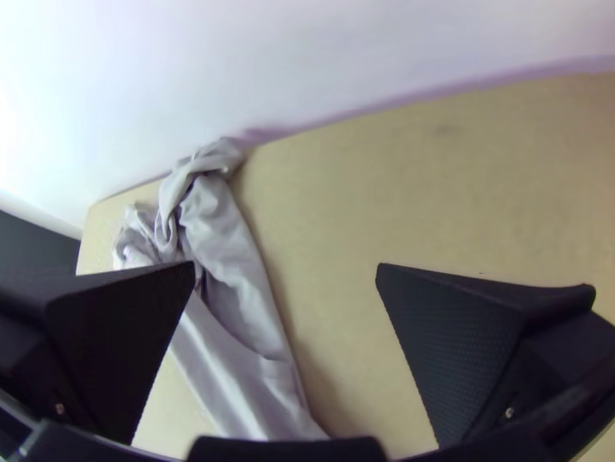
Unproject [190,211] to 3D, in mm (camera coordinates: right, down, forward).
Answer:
(-156, -23, 369)

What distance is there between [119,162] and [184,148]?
16.1 cm

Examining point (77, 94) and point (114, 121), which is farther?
point (114, 121)

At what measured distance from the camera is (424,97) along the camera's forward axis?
0.316 m

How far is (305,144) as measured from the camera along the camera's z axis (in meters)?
0.340

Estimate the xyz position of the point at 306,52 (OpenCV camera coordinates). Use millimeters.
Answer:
(1, -181, 261)

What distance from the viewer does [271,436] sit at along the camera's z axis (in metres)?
0.223

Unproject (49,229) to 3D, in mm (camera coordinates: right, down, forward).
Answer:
(-1496, 50, 1222)

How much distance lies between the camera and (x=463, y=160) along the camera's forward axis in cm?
24.1

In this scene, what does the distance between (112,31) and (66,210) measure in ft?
2.684

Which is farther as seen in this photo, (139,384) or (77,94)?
(77,94)

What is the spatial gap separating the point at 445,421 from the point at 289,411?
0.715 feet

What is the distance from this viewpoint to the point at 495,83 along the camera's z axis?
273 mm

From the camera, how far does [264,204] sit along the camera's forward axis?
34.7 cm

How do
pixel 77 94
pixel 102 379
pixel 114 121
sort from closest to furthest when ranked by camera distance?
pixel 102 379 → pixel 77 94 → pixel 114 121

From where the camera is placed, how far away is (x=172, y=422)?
0.331m

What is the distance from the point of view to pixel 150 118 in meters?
0.351

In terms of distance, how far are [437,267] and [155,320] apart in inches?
8.74

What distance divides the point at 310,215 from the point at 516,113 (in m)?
0.244

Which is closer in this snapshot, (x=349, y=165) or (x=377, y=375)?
(x=377, y=375)

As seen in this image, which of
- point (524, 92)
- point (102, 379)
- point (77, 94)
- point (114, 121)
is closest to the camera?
point (102, 379)

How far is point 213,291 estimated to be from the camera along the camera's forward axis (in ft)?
1.106

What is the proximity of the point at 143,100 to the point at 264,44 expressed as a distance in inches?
7.37
